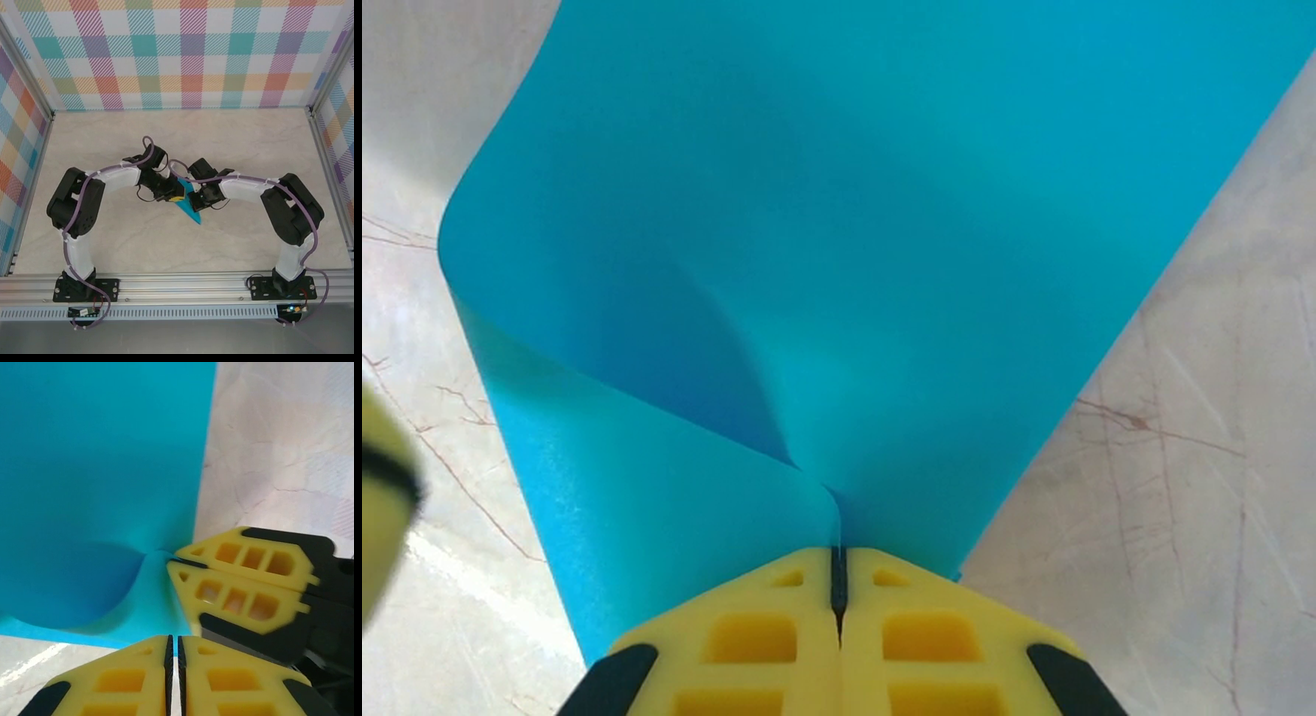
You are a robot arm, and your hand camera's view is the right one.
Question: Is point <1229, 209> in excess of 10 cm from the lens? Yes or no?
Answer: no

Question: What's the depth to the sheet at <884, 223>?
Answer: 8.3 cm

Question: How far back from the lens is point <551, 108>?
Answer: 9.0 cm

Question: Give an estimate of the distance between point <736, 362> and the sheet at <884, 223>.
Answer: 3.0 cm

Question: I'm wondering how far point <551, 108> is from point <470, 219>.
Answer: 2.4 cm

